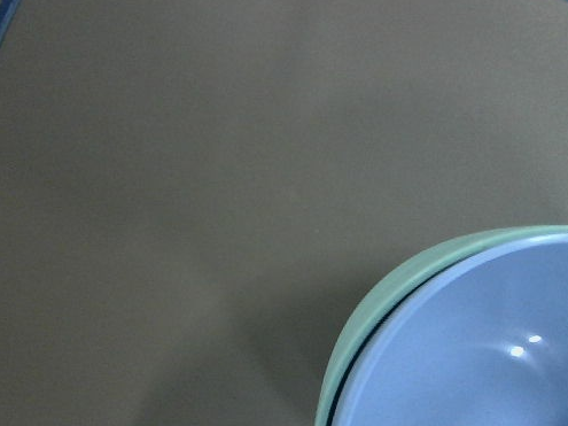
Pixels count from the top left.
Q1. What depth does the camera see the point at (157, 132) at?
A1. Around 226 mm.

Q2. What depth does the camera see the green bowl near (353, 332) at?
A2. Around 170 mm.

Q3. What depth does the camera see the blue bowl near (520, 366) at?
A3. Around 203 mm.

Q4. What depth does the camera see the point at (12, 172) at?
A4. Around 223 mm.

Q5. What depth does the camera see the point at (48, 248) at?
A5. Around 226 mm.

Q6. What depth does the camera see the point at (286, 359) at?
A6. Around 237 mm.

